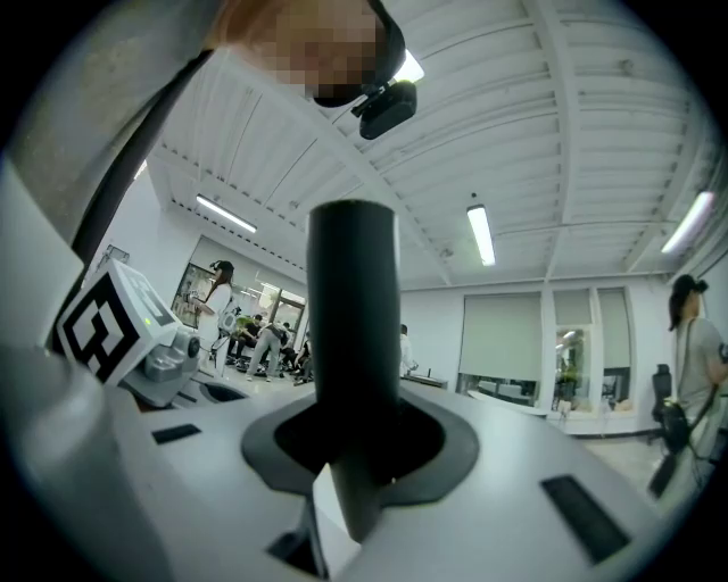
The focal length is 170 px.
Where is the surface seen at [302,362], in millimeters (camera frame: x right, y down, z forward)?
(-1444, 1567, 3657)

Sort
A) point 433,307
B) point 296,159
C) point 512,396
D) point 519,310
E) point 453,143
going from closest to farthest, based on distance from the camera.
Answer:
point 453,143, point 296,159, point 512,396, point 519,310, point 433,307

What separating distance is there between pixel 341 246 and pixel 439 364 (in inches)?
151.60

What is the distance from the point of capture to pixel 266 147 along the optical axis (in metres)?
1.461

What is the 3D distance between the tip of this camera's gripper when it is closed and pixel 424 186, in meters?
2.153

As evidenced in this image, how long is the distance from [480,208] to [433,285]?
2.420 m

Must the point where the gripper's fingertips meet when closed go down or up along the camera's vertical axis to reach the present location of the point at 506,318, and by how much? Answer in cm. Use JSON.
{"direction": "down", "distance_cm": 42.9}

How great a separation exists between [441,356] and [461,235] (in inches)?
94.10

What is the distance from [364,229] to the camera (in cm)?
6.5

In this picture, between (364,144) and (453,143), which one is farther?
(364,144)

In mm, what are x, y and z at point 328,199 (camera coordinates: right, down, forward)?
(-519, -1327, 2212)

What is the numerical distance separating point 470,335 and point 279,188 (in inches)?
166.41

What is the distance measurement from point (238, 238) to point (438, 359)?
5555mm

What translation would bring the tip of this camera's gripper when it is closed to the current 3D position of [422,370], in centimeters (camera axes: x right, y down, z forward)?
(124.7, 159.7, 333.0)

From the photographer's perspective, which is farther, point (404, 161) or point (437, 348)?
point (437, 348)

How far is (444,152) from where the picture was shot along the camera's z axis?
1.272 metres

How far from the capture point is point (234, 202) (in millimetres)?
2321

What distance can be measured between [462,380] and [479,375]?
34.3 cm

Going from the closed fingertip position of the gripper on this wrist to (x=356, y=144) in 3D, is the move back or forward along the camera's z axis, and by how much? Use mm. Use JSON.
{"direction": "forward", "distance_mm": 1292}

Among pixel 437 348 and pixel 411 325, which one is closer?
pixel 437 348

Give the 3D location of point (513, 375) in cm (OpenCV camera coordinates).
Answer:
(265.6, 146.9, 233.4)

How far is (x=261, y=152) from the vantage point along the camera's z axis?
1531 mm

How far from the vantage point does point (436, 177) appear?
155.7cm

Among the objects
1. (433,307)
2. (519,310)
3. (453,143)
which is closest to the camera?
(453,143)

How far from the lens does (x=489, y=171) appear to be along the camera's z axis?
127.4 centimetres

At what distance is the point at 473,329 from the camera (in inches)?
122.02

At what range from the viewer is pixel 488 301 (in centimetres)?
307.7
